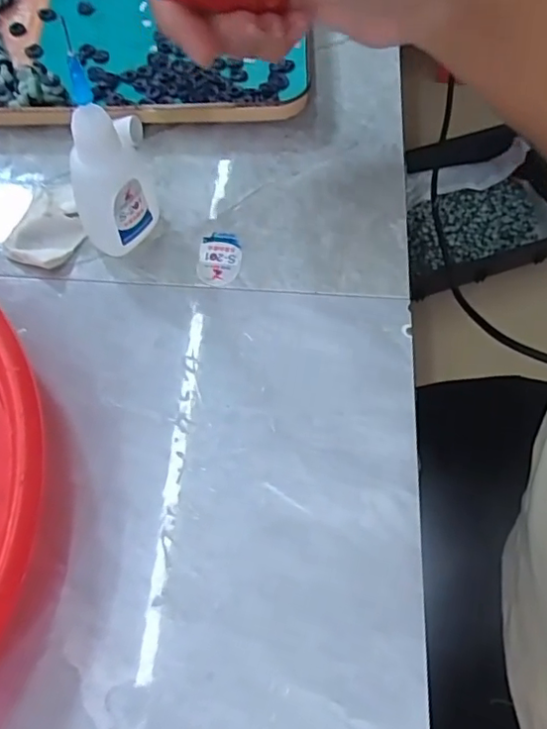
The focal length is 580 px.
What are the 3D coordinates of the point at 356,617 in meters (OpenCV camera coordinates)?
(0.028, 0.086, 0.198)

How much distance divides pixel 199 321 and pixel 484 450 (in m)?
0.313

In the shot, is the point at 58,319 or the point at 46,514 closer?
the point at 46,514

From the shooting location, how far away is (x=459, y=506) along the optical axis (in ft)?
1.533

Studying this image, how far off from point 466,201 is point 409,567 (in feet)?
4.030

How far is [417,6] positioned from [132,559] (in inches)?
8.63

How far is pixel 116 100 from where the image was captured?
301 mm

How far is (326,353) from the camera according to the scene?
0.794ft

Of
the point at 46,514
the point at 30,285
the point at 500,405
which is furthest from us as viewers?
the point at 500,405

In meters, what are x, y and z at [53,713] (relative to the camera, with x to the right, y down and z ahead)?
(-0.070, 0.110, 0.185)

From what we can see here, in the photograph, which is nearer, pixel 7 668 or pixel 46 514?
pixel 7 668

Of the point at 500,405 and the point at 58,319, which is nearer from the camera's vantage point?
the point at 58,319

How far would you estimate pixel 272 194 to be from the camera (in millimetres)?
279

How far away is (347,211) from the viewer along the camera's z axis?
0.899 feet

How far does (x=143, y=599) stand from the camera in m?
0.199

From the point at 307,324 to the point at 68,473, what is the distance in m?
0.112

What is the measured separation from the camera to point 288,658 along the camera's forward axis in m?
0.192

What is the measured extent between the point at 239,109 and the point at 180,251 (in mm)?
80

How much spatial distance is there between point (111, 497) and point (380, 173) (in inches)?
7.64

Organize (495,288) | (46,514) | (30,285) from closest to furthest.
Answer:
(46,514) → (30,285) → (495,288)

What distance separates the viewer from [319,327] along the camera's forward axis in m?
0.247

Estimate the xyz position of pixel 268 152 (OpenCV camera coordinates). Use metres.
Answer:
(-0.003, -0.106, 0.291)

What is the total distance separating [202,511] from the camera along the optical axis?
0.696ft
